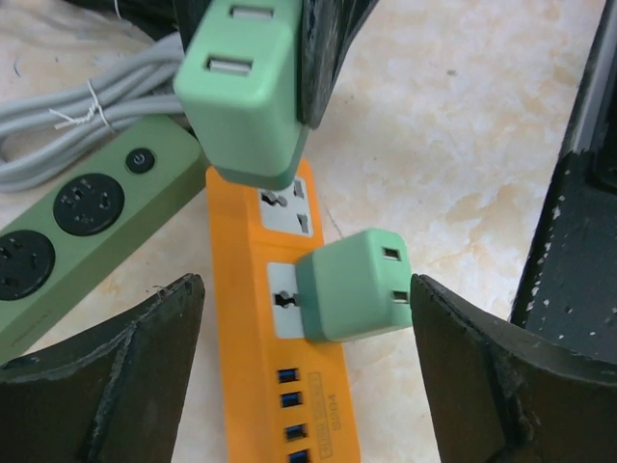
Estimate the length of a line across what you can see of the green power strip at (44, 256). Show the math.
Physical size ~ 5.2 cm
Edge pixels: (15, 220), (79, 299)
Size in the image = sqrt((79 - 15)**2 + (299 - 220)**2) = 102 px
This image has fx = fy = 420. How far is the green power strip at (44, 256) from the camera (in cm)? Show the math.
Distance = focal length * physical size / size in the image = 420 * 5.2 / 102 = 21.4 cm
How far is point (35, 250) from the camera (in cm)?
20.7
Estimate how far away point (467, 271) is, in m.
0.24
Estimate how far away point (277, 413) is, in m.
0.15
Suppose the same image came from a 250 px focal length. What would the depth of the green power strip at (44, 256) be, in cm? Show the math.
Distance = focal length * physical size / size in the image = 250 * 5.2 / 102 = 12.7 cm
